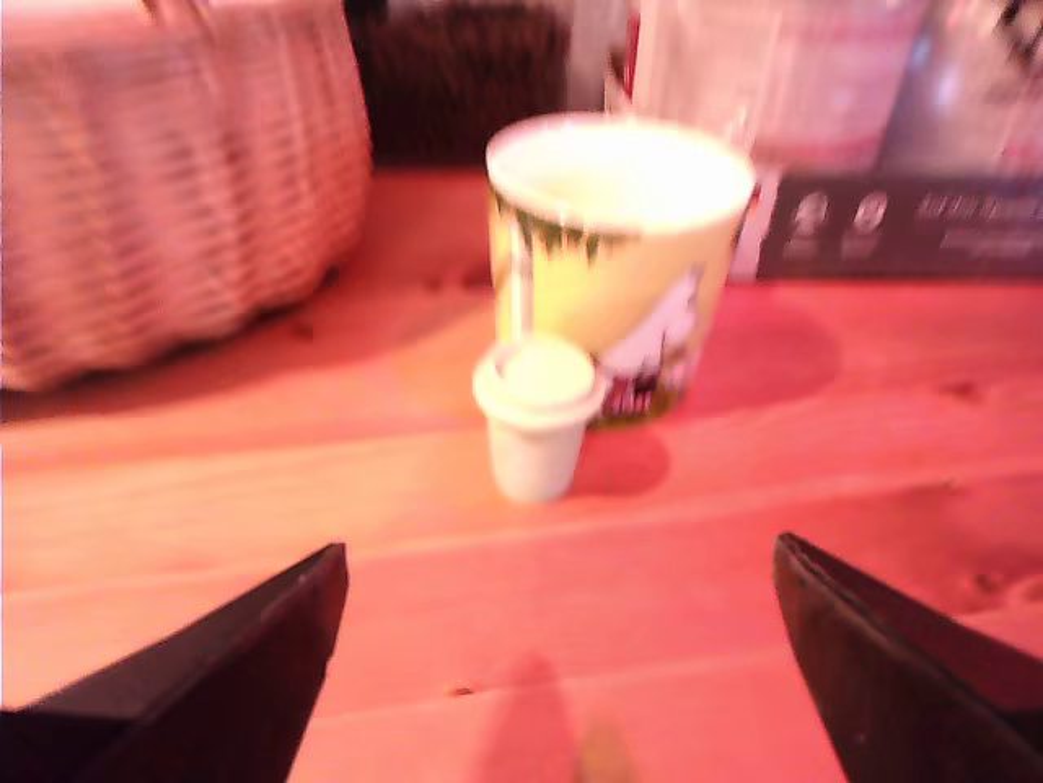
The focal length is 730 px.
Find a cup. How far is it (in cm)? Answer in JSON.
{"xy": [595, 256], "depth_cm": 20.4}
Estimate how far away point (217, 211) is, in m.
0.237
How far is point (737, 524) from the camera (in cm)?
21.8
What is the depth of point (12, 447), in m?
0.232
